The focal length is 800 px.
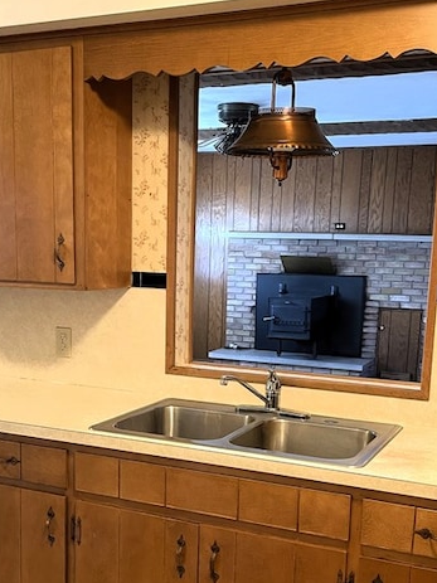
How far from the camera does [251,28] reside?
255cm

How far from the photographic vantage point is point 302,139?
8.13 ft

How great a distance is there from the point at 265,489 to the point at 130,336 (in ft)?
3.51

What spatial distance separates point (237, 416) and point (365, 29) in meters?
1.26

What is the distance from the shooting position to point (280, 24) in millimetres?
2504

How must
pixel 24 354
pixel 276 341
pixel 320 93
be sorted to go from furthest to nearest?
pixel 276 341
pixel 320 93
pixel 24 354

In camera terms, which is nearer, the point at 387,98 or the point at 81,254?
the point at 81,254

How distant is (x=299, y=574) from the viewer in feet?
7.19

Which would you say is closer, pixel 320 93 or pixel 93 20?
pixel 93 20

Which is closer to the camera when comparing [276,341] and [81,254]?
[81,254]

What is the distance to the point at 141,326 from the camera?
3.09 m

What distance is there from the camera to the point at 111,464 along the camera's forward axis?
2430 mm

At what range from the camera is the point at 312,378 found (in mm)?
2827

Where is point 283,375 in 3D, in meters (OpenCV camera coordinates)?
(0.23, 0.30, 2.85)

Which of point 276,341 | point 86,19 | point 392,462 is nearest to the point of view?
point 392,462

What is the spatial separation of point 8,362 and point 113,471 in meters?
1.12

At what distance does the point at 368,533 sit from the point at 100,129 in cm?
167

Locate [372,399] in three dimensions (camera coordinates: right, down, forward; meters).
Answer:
(0.52, 0.37, 2.70)

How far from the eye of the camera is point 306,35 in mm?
2472

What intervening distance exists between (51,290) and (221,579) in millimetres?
1329

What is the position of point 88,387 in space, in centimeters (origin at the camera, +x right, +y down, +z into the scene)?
(-52, 39, 317)

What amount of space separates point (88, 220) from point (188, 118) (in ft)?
1.81

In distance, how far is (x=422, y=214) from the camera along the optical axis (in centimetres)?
837
